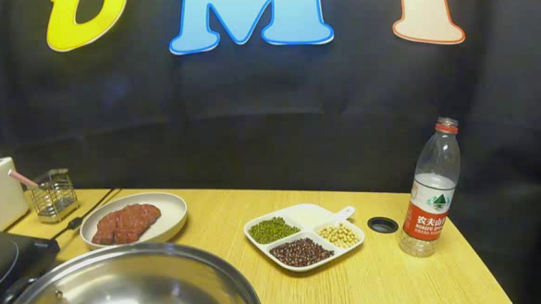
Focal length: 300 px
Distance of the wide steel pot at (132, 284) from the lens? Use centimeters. About 29.5cm
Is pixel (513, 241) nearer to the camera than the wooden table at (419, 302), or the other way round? The wooden table at (419, 302)
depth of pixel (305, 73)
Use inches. About 24.5in
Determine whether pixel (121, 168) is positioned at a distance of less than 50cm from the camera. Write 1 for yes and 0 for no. 0
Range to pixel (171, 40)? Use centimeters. About 62.9cm
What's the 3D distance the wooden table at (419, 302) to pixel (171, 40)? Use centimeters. About 73.9cm
